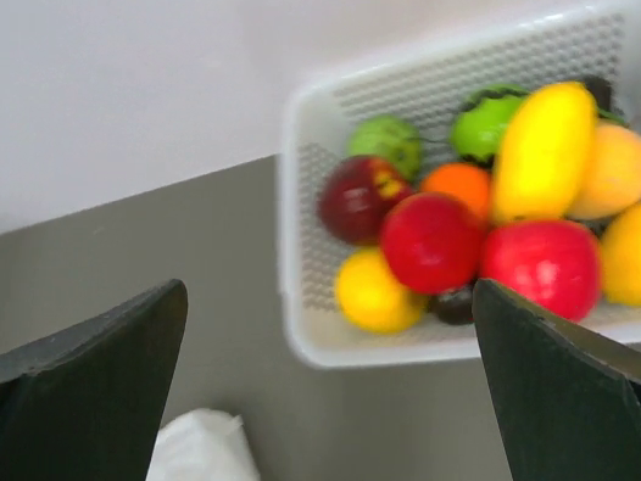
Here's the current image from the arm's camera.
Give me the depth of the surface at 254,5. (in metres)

0.362 metres.

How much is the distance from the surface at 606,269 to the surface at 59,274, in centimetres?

65.1 centimetres.

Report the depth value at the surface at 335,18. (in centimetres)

37.9 centimetres.

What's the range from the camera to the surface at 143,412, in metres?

0.118 metres.

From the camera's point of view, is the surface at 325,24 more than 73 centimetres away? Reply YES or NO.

NO.

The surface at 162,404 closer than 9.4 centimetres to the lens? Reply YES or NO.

NO.

